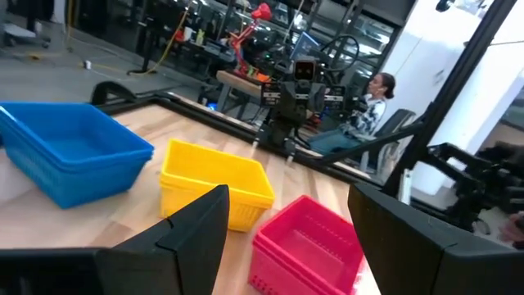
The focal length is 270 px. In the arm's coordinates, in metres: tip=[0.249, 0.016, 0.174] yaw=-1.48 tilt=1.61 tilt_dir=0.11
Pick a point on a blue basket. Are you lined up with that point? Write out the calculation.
Blue basket: at (104, 176)
Going straight down, the gripper lands: below the picture
Error right in the picture ≈ -0.154 m
Error up in the picture ≈ 0.183 m
Picture right, in the arm's axes = (cos(yaw), sin(yaw)) = (cos(-1.48), sin(-1.48)) = (0.091, -0.996)
Picture up, in the arm's axes = (-sin(yaw), cos(yaw)) = (0.996, 0.091)
Move = error right * picture right + error up * picture up = -0.154 * (0.091, -0.996) + 0.183 * (0.996, 0.091) = (0.168, 0.170) m
Goal = tip + move = (0.249, 0.016) + (0.168, 0.170) = (0.417, 0.186) m
Length of the move = sqrt(0.168^2 + 0.170^2) = 0.239 m
Lined up (within 0.02 m)? 0.239 >= 0.02, so no
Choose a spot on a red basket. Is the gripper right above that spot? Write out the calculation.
Red basket: at (308, 254)
Going straight down, the gripper lands: below the picture
Error right in the picture ≈ 0.125 m
Error up in the picture ≈ 0.213 m
Picture right, in the arm's axes = (cos(yaw), sin(yaw)) = (cos(-1.48), sin(-1.48)) = (0.091, -0.996)
Picture up, in the arm's axes = (-sin(yaw), cos(yaw)) = (0.996, 0.091)
Move = error right * picture right + error up * picture up = 0.125 * (0.091, -0.996) + 0.213 * (0.996, 0.091) = (0.224, -0.105) m
Goal = tip + move = (0.249, 0.016) + (0.224, -0.105) = (0.473, -0.089) m
Length of the move = sqrt(0.224^2 + (-0.105)^2) = 0.247 m
Lined up (within 0.02 m)? 0.247 >= 0.02, so no
